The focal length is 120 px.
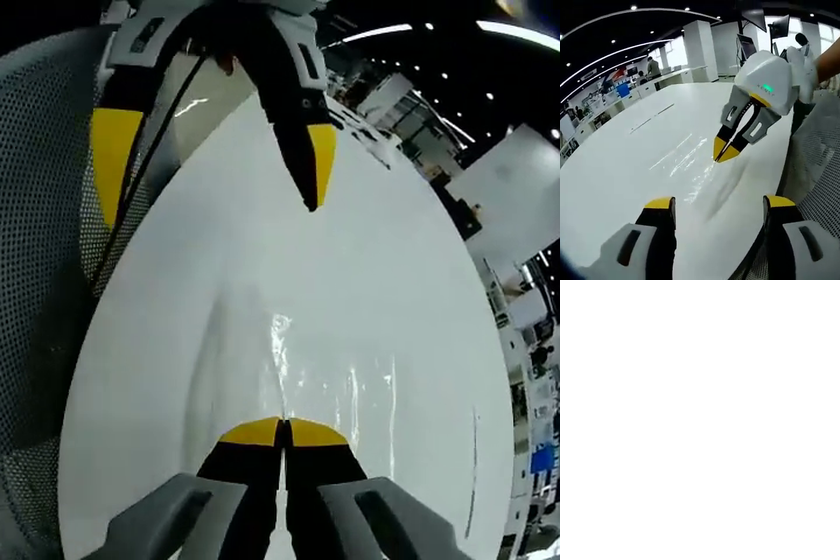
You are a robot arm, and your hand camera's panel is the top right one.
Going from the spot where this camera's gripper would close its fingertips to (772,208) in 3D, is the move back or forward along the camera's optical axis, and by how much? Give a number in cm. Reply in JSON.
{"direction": "back", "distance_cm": 5.1}

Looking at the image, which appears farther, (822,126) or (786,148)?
(786,148)

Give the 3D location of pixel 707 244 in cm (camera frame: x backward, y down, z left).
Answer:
(-14.1, 16.3, -0.4)

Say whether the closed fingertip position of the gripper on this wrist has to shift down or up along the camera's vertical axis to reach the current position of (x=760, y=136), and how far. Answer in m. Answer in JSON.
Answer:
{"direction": "up", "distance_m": 0.057}

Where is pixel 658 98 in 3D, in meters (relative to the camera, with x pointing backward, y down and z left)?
(-0.890, -0.316, 0.333)

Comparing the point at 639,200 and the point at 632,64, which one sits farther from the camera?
the point at 632,64

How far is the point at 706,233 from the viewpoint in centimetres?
15.7

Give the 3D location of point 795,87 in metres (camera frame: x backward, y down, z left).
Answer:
(-0.085, -0.053, -0.090)

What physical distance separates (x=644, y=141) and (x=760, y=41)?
445.0 cm

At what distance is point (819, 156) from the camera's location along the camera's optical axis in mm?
139

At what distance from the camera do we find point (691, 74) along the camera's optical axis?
2923mm

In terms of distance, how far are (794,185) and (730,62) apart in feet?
15.596

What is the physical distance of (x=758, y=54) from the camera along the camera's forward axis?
3.97 inches

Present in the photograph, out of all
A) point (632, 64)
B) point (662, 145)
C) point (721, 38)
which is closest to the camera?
point (662, 145)

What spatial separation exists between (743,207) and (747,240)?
0.060m

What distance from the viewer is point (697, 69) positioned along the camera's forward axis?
11.020 ft

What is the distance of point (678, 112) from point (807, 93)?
20.91 inches

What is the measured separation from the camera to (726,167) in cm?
25.7

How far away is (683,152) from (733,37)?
4.708m

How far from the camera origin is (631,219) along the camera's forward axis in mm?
193

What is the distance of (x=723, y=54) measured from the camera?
3720 millimetres

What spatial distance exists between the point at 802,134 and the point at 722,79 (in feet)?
14.940

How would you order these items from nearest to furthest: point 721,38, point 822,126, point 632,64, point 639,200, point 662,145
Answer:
point 822,126 → point 639,200 → point 662,145 → point 721,38 → point 632,64

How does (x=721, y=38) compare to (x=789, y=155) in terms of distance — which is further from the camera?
(x=721, y=38)

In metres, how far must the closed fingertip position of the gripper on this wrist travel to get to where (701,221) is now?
0.103

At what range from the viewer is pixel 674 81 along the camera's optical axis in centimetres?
281.8

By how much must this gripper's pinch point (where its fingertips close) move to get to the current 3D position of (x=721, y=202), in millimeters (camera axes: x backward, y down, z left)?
(-75, 60, -20)
